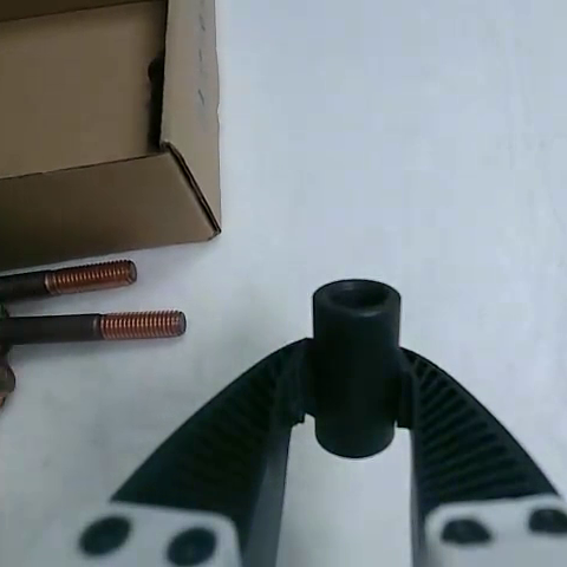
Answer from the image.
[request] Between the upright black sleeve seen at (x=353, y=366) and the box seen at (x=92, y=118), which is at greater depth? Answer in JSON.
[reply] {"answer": "box"}
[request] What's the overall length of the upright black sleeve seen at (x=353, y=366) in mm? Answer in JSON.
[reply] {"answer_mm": 41}
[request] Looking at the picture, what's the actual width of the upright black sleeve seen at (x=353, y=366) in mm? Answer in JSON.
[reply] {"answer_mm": 22}
